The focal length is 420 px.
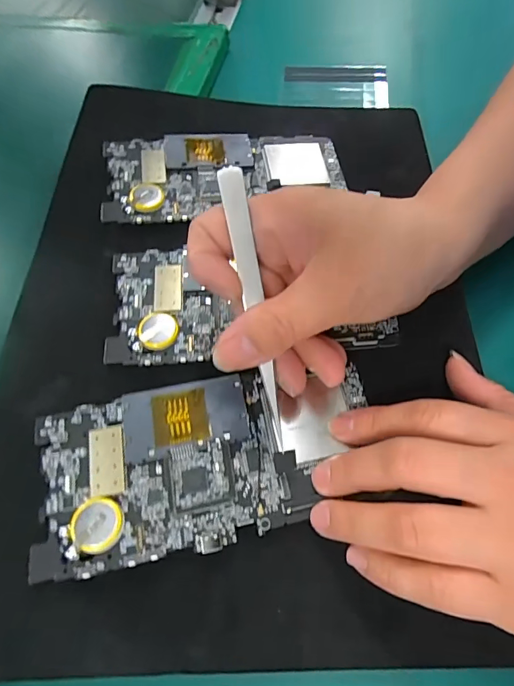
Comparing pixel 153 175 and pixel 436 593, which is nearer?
pixel 436 593

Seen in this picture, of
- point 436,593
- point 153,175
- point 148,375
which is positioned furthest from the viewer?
point 153,175

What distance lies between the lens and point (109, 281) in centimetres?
24.9

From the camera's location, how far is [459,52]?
3.828 ft

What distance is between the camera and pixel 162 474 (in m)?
0.20

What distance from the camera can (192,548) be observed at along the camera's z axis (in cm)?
18.6

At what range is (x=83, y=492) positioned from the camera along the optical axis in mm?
196

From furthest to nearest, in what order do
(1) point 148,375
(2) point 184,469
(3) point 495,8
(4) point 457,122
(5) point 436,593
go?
(4) point 457,122 > (3) point 495,8 > (1) point 148,375 > (2) point 184,469 > (5) point 436,593

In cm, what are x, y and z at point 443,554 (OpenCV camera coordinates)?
(6.6, 7.4, 14.7)

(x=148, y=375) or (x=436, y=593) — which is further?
(x=148, y=375)

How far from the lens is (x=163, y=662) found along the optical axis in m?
0.18

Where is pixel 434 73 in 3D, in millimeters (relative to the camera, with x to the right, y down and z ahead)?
(535, -811, 1190)

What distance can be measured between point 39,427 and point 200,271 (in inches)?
4.26

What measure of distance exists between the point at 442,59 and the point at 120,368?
4.653 feet

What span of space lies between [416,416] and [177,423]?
0.11 m

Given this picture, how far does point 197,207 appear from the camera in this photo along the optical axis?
26.5cm

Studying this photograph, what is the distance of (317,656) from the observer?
175mm

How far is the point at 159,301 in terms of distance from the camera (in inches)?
9.26

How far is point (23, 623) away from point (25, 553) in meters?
0.03

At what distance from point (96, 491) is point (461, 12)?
1.42m

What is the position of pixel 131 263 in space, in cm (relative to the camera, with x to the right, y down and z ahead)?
(-7.2, -4.7, 25.1)

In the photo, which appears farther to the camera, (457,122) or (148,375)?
(457,122)

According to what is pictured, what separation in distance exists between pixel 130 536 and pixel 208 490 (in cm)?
3.6
